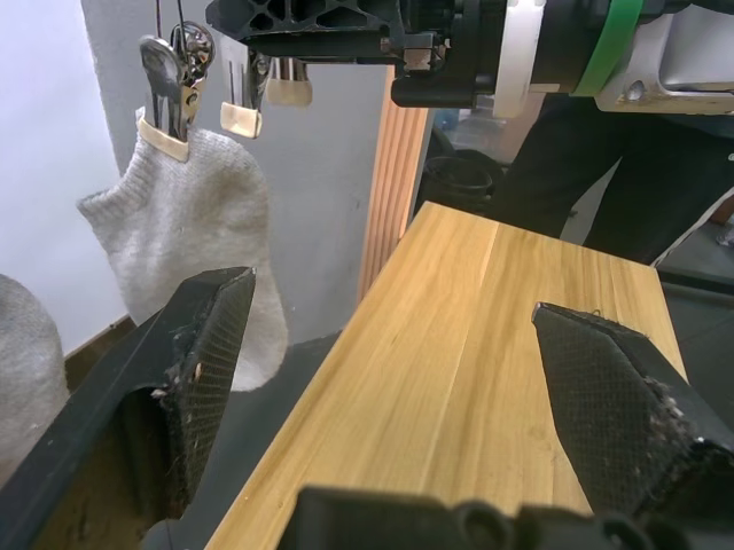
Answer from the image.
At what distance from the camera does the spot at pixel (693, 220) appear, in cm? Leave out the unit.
76.6
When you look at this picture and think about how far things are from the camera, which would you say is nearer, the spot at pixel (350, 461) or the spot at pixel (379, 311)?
spot at pixel (350, 461)
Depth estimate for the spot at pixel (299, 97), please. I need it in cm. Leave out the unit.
19.2
